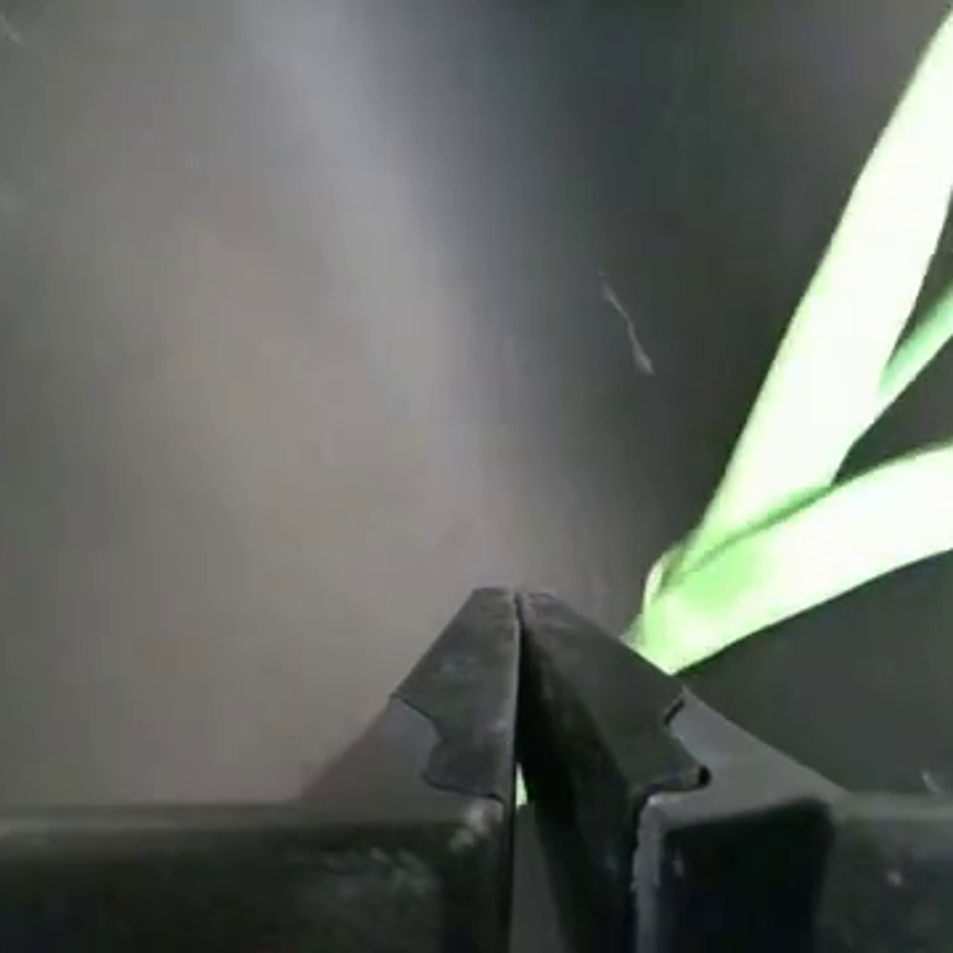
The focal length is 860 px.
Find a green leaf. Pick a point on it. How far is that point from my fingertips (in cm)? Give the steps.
Where the fingertips would meet: at (528, 623), depth ~ 10.9 cm
Green leaf: at (880, 533), depth ~ 13.4 cm
Ahead = object depth - fingertip depth = 13.4 - 10.9 = 2.5 cm
Right of the fingertips ~ 5.7 cm
Down from the fingertips ~ -1.0 cm
Straight-line distance = sqrt(ahead**2 + right**2 + down**2) = sqrt(2.5**2 + 5.7**2 + (-1.0)**2) = 6.3 cm
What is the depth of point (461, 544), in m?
0.143
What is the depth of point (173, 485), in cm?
15.6
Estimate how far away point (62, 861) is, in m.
0.034
